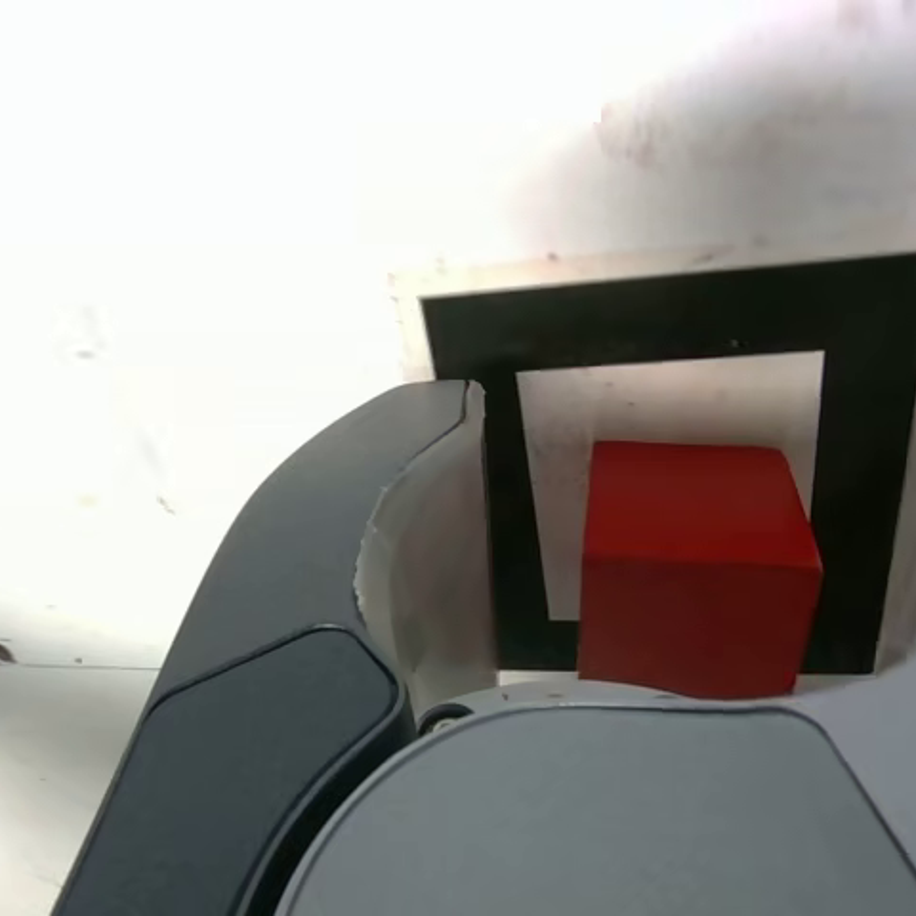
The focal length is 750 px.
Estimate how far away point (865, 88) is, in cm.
12.2
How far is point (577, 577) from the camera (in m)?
0.185
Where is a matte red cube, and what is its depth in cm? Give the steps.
Location: (701, 571)
Opposite edges: (582, 566), (821, 576)
Size in pixels = sqrt((821 - 582)^2 + (576 - 566)^2) = 239 px
Real size: about 4.0 cm
Distance from the camera = focal length * real size / size in pixels = 750 * 4.0 / 239 = 12.6 cm
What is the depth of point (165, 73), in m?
0.140
